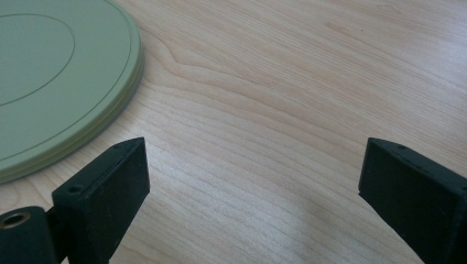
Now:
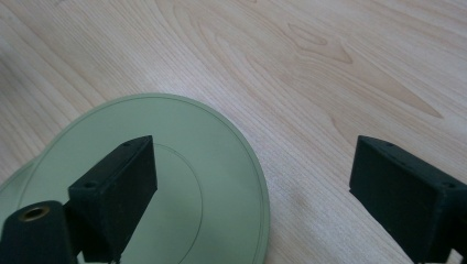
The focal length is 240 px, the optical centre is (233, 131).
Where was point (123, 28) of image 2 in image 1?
out of view
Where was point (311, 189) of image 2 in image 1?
[223, 20]
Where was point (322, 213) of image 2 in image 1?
[232, 31]
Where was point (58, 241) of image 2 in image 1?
on the gripper
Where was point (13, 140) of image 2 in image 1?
out of view
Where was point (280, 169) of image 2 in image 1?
[198, 12]
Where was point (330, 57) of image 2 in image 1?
out of view
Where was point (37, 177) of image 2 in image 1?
out of view
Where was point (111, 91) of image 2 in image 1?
out of view
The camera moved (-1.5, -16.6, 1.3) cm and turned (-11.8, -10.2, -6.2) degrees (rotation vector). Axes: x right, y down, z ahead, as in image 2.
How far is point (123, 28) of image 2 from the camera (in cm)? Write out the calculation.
In image 1: out of view, so can't triangulate
Depth ≈ 21.4 cm
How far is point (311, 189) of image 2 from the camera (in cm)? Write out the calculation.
In image 1: (223, 20)
Lens distortion: small
Without the rotation = (223, 20) rotated by (11.8, 10.2, 6.2) degrees = (284, -48)
Disparity in y = -48 - 189 = -237 px
Pixels from centre = -48 - 131 = -179 px
Depth = (focal length × move down - pixels from centre × move ahead) / disparity = (240 × (-16.6) - (-179) × 1.3) / (-237) = (-3984 - (-232.7)) / (-237) = -3751.3 / (-237) = 15.8 cm
